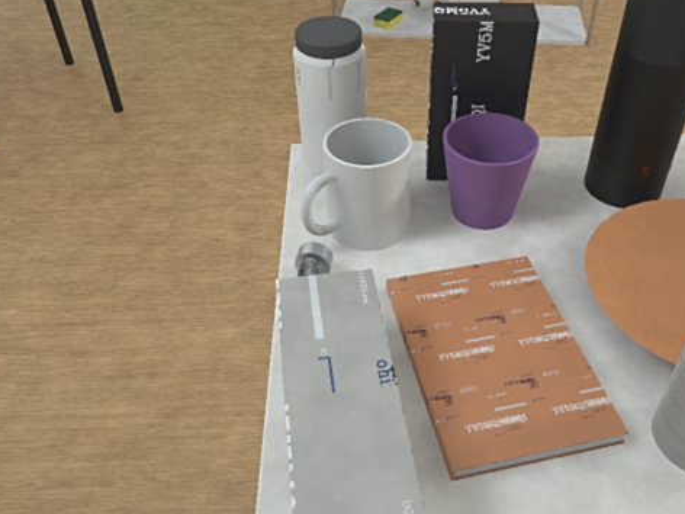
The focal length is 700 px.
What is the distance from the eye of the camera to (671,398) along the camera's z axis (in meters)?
0.45

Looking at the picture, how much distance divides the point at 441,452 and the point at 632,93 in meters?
0.35

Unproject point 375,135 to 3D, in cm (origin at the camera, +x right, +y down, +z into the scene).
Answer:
(3.0, -11.1, 63.8)

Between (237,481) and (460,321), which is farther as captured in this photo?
(237,481)

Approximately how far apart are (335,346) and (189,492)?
0.83 metres

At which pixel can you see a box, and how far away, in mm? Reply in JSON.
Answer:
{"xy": [347, 445], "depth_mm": 409}

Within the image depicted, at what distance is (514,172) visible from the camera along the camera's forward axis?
59.6 cm

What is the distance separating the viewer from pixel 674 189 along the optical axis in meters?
0.69

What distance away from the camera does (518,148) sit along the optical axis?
0.65 metres

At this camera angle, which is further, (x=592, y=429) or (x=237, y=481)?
(x=237, y=481)

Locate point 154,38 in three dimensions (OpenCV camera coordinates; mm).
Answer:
(-648, -755, 2461)

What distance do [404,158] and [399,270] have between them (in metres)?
0.10

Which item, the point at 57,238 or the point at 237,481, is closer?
the point at 237,481

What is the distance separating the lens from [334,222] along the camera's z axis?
626mm

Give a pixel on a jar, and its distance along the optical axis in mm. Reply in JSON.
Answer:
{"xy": [328, 80], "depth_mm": 642}

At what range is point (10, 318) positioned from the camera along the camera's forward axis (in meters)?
1.50

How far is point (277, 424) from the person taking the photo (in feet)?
1.65

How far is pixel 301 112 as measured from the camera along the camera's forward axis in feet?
2.25

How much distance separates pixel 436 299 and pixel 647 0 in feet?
0.96
